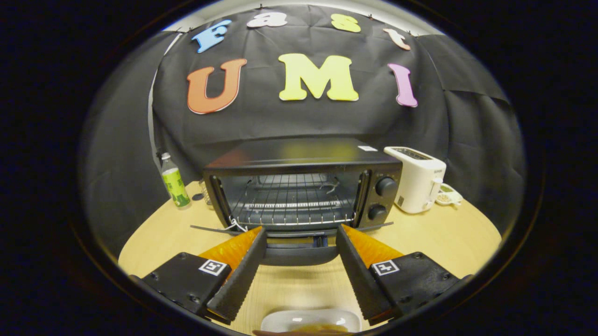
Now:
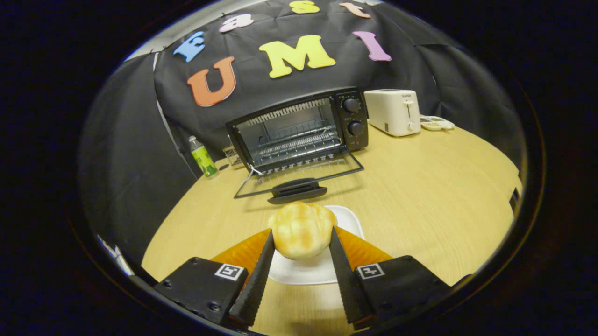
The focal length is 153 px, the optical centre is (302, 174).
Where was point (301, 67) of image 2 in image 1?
[318, 94]
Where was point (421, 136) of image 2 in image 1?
[430, 212]
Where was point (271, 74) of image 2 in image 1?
[281, 95]
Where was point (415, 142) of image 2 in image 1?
[424, 221]
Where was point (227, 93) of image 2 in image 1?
[224, 103]
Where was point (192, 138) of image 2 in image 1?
[166, 156]
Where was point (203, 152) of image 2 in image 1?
[176, 178]
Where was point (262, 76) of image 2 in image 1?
[270, 94]
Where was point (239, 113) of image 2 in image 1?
[230, 136]
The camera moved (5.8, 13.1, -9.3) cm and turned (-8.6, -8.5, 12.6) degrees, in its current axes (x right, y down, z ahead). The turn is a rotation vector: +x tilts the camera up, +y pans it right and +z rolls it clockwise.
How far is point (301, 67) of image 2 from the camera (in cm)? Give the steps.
Match in image 1: (318, 94)
Lens distortion: too large to triangulate
Depth by eye ≈ 57.1 cm
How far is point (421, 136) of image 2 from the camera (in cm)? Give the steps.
Match in image 1: (430, 212)
Lens distortion: too large to triangulate
Depth by eye ≈ 36.2 cm
